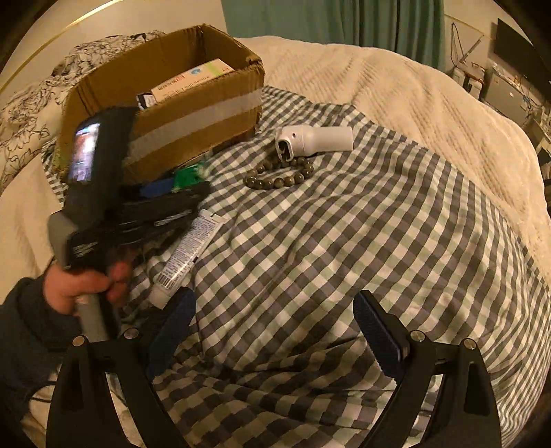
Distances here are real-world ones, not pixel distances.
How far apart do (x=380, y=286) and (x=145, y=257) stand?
23.2 cm

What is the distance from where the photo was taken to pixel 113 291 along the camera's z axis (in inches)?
5.34

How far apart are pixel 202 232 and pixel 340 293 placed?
15.0cm

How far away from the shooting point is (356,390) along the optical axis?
9.0 cm

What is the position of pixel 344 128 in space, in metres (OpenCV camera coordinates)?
(0.086, -0.126, 0.230)

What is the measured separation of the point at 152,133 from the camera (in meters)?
0.184

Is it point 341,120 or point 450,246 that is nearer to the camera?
point 450,246

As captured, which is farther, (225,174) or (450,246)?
(225,174)

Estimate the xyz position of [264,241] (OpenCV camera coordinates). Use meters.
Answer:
(-0.010, 0.010, 0.204)

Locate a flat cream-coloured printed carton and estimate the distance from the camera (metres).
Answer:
[193,79], 0.198 metres

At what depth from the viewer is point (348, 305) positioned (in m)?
0.135

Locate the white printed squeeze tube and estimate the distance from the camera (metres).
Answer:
(188,252), 0.206 metres

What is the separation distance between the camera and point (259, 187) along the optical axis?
0.241 m

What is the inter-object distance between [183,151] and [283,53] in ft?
1.617

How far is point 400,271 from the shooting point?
138 millimetres

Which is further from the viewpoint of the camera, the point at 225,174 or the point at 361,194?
the point at 225,174

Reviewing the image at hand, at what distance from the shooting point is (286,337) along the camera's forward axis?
137 millimetres

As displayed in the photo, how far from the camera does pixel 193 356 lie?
0.160m

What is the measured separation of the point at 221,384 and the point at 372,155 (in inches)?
11.06
